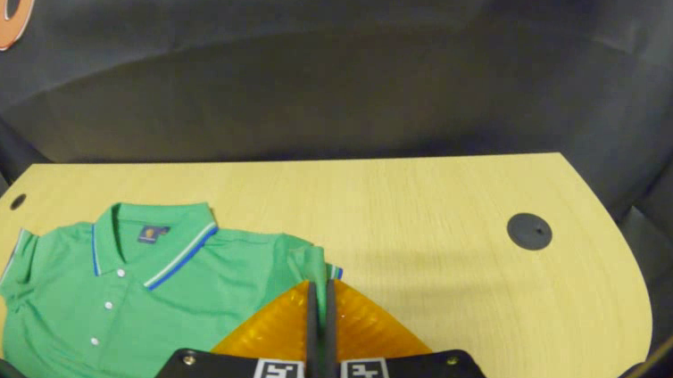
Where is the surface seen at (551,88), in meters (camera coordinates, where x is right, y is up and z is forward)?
(0.263, 0.127, 0.252)

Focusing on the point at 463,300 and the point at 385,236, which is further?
the point at 385,236

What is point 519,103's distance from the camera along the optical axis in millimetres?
275

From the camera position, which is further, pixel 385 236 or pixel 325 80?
pixel 325 80

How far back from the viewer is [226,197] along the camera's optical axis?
304 millimetres

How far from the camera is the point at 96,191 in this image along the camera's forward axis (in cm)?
31.0

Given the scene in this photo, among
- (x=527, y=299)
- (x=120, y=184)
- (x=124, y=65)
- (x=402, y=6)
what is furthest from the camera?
(x=120, y=184)

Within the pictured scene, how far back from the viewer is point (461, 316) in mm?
180

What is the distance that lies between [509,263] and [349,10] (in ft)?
0.974

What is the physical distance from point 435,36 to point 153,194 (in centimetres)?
38.3

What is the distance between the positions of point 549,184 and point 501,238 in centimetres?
13.1

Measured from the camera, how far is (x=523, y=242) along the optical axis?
8.75 inches

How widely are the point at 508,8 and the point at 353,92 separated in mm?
204

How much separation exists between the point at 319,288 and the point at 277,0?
0.271 m

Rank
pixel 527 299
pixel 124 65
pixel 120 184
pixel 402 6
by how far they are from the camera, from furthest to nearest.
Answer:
pixel 120 184 > pixel 124 65 > pixel 402 6 > pixel 527 299

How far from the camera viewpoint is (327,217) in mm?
271

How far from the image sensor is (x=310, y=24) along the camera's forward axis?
0.754 ft

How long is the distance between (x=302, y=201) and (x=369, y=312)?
191 millimetres

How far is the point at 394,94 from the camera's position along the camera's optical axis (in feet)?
0.941

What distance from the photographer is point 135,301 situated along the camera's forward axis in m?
0.197

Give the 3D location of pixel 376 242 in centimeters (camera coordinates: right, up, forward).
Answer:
(3.5, -5.3, 24.5)

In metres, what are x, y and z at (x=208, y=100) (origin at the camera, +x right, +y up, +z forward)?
(-0.150, 0.116, 0.296)

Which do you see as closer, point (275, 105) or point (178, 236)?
point (178, 236)
